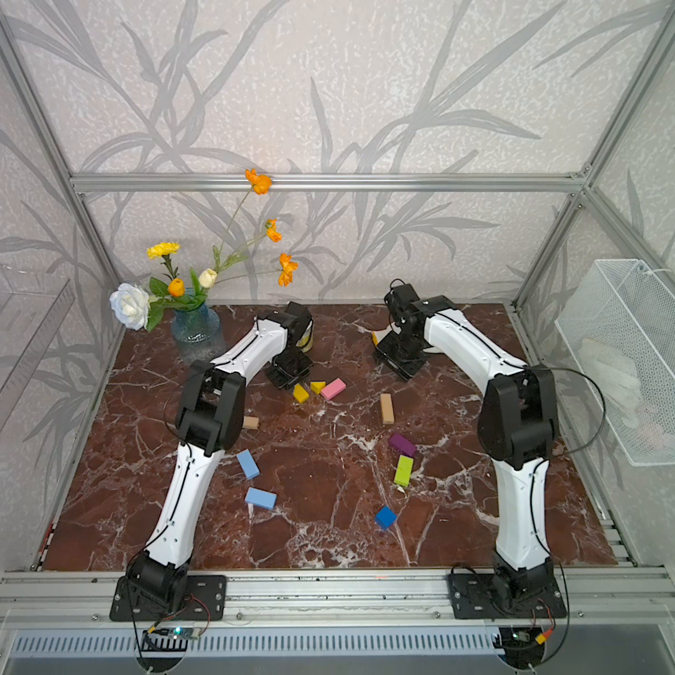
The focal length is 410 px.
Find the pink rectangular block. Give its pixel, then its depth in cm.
(333, 389), 103.4 cm
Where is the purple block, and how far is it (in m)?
(405, 444), 0.948 m
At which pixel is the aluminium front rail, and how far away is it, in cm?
(598, 598), 76.6 cm
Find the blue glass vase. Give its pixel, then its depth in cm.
(201, 325), 101.2 cm
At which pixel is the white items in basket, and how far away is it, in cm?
(614, 374), 78.8 cm
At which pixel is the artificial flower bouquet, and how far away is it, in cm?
(133, 306), 76.0 cm
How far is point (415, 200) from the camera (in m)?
1.029
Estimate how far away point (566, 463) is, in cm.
92.3
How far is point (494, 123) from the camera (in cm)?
88.9
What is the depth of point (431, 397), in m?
1.033
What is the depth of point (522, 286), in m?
1.222
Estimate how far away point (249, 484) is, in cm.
89.0
